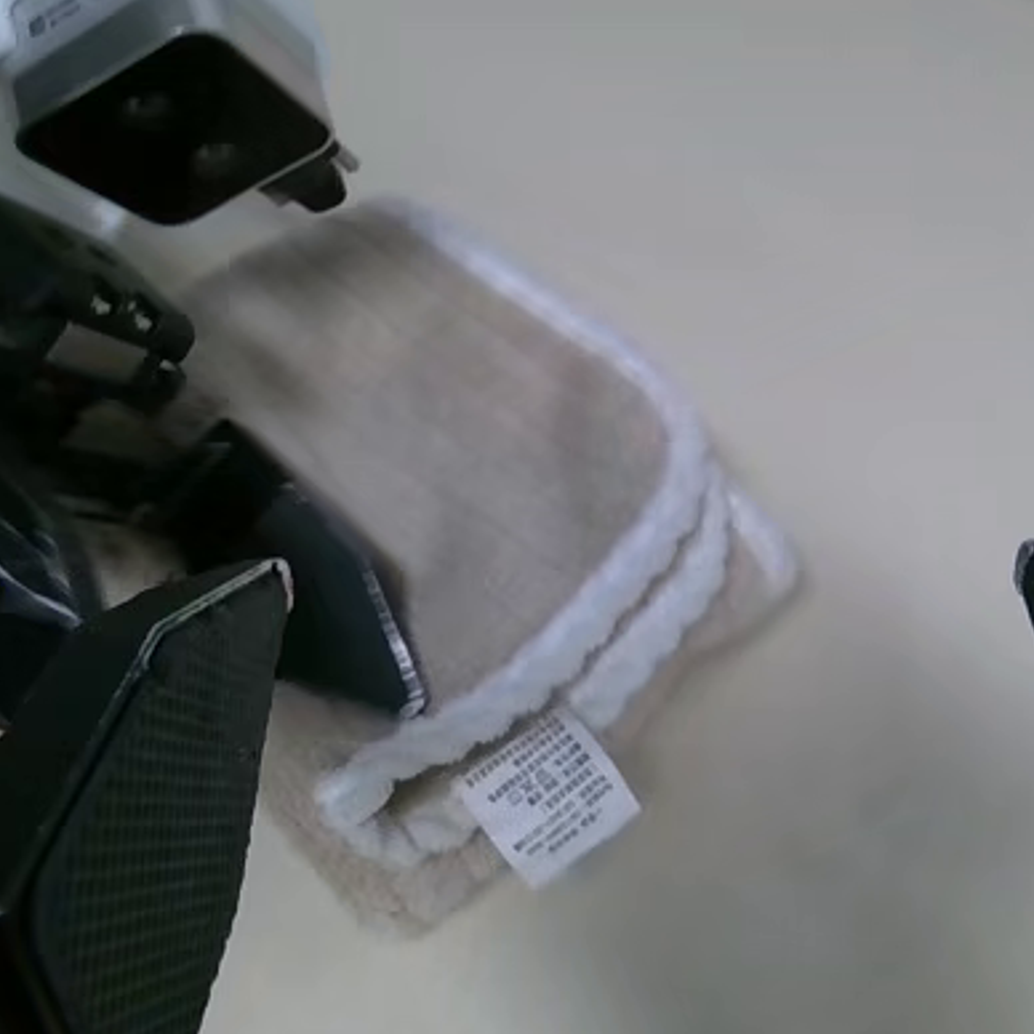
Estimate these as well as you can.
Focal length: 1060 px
required jaw opening for the white label near 550,800:
0.029m
